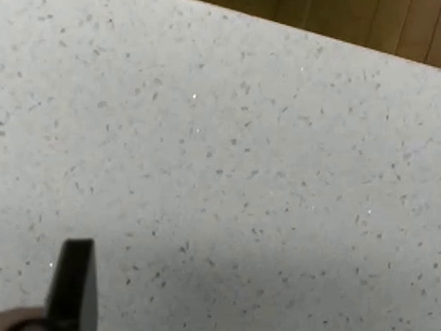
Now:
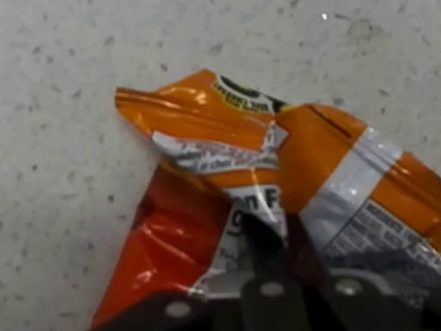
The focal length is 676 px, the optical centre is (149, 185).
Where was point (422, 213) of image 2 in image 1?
out of view
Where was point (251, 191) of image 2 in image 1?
out of view
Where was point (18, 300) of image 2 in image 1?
out of view
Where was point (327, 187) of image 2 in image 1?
out of view
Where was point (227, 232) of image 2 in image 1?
out of view
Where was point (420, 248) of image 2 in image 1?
out of view
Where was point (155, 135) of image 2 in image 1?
out of view
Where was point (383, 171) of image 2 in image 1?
out of view
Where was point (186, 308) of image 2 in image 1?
on the gripper
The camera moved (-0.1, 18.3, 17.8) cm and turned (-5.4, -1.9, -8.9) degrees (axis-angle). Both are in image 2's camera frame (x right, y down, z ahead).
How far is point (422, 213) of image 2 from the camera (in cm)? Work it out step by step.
Same point in image 1: out of view, so can't triangulate
Depth by eye ≈ 16.1 cm
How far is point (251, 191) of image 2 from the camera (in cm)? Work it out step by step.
Same point in image 1: out of view, so can't triangulate
Depth by eye ≈ 16.2 cm
